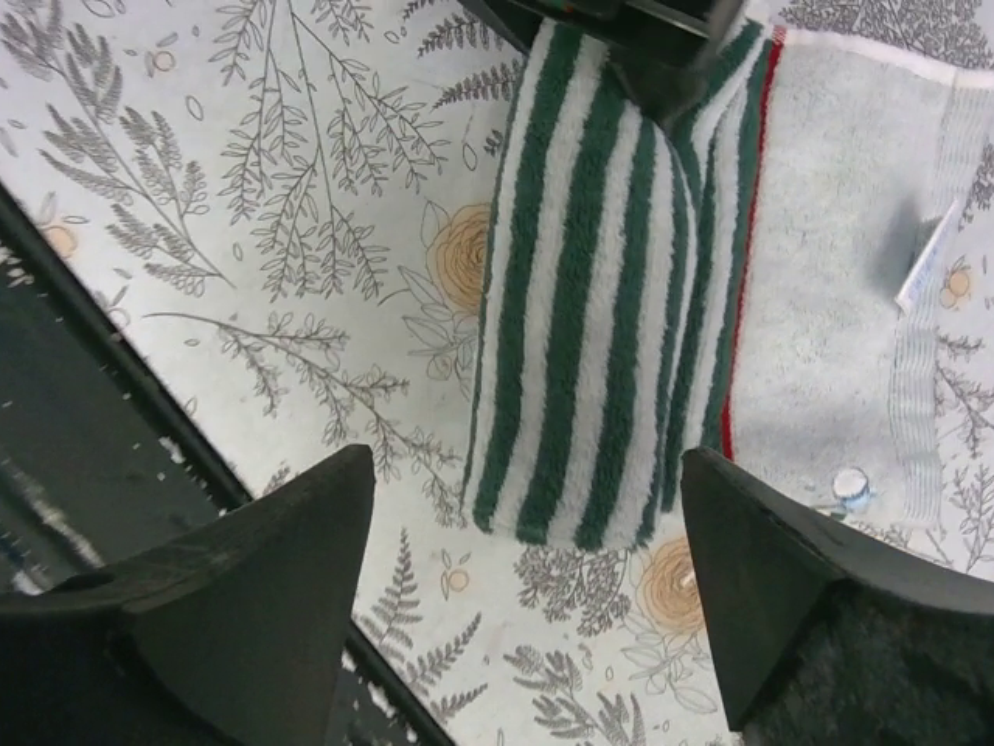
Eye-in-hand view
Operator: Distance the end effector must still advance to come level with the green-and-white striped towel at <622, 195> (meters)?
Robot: 0.073 meters
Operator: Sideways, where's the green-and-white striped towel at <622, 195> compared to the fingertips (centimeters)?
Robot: right: 2.5 centimeters
